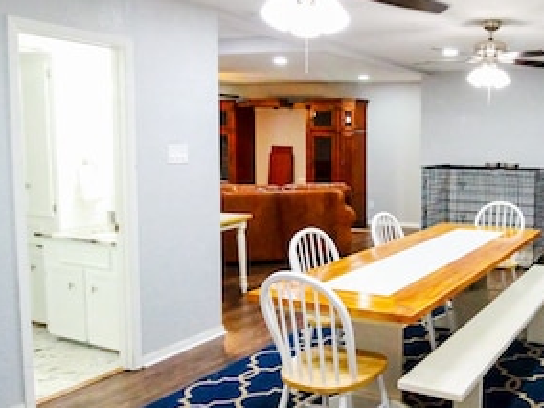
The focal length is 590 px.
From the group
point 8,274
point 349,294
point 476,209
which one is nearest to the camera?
point 349,294

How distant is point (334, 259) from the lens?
370cm

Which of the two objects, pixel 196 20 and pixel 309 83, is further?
pixel 309 83

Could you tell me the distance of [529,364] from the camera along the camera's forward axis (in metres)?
3.51

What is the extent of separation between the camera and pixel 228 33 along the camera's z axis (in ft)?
20.2

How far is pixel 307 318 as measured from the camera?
2.53m

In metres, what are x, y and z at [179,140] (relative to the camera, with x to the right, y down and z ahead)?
(-0.57, -0.41, 4.13)

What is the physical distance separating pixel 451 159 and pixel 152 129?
475 cm

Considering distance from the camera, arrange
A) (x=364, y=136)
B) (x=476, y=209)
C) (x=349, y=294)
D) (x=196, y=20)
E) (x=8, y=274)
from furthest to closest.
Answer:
(x=364, y=136), (x=476, y=209), (x=196, y=20), (x=8, y=274), (x=349, y=294)

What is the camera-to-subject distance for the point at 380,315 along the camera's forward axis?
2375 millimetres

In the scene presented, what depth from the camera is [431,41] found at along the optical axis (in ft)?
17.0

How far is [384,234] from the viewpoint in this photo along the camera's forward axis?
462 centimetres

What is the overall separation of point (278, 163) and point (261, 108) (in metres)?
0.97

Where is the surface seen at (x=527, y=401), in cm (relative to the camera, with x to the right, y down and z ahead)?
(139, 108, 302)

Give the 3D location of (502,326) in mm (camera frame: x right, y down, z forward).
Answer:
(1229, 658, 2992)

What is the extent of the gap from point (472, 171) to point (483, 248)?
3.55 metres

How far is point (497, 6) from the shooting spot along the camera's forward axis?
3.72m

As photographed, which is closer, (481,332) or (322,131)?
(481,332)

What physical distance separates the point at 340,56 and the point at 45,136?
3.13 m

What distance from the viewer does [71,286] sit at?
4.43 meters

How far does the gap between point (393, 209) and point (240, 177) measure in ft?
8.98

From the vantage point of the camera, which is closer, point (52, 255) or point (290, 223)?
point (52, 255)

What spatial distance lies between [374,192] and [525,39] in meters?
4.86
